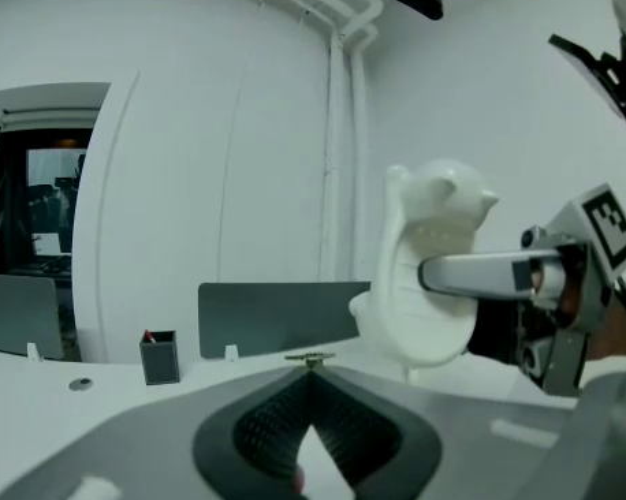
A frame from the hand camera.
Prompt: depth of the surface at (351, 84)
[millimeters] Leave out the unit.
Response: 1193

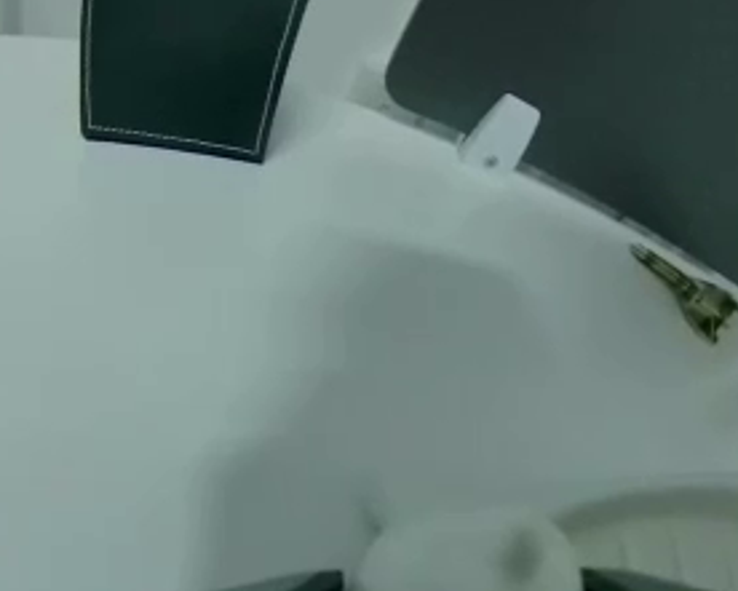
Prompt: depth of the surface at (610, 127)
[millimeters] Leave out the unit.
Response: 269

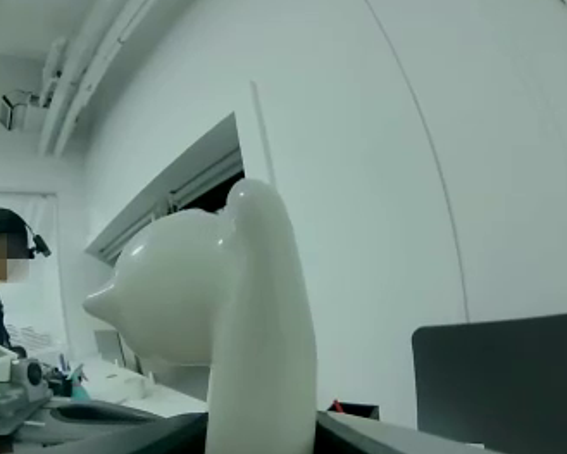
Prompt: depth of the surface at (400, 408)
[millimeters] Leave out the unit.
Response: 539

